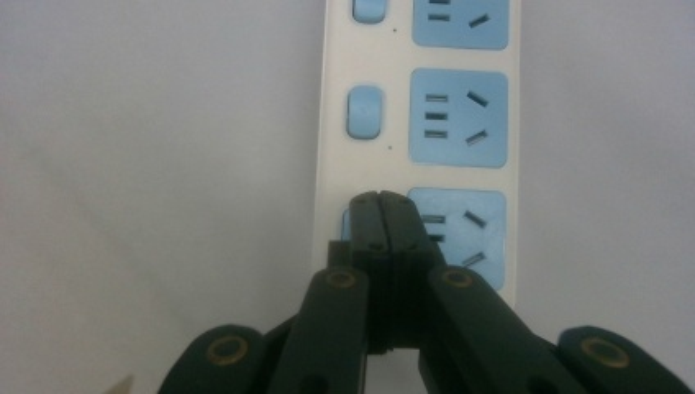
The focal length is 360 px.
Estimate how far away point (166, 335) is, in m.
0.15
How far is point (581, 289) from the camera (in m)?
0.15
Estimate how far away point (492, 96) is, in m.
0.13
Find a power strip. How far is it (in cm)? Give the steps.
Pixel: (426, 123)
Opposite edges: (319, 147), (517, 152)
Size in pixels = √((517 − 319)² + (152 − 147)²) = 198 px
True size ≈ 7.0 cm
Depth = focal length × true size ÷ size in pixels = 360 × 7.0 ÷ 198 = 12.7 cm
